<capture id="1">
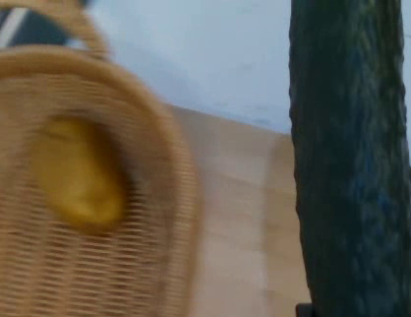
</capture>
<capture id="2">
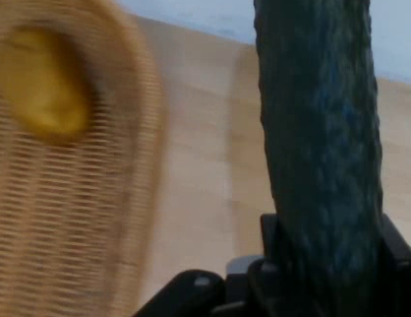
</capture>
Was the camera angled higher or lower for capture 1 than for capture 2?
higher
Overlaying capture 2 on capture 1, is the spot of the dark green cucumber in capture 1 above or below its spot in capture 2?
below
